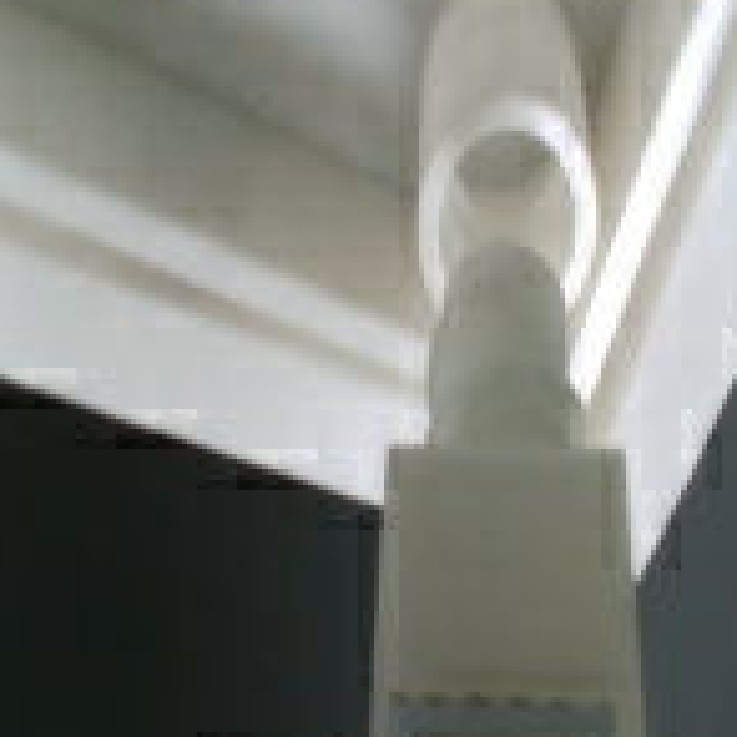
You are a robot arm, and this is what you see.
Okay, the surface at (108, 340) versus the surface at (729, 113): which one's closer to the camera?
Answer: surface at (729, 113)
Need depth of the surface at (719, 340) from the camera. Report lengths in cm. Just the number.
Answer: 15.1
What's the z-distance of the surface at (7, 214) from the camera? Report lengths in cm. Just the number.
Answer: 15.4
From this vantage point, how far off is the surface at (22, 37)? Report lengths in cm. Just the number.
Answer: 16.5
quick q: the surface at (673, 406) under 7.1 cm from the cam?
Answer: no
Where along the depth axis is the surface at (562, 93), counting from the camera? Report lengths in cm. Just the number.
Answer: 13.9
